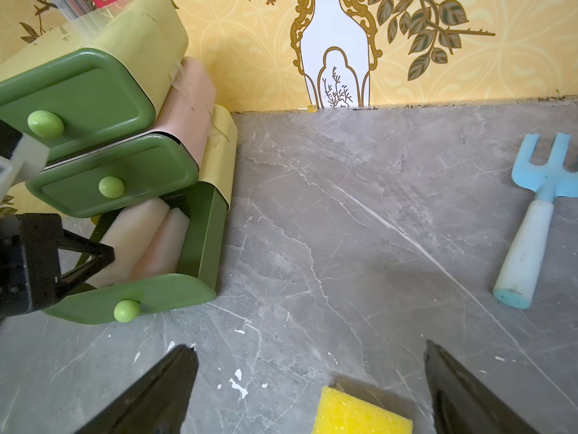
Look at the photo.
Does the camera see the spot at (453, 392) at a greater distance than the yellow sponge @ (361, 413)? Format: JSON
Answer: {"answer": false}
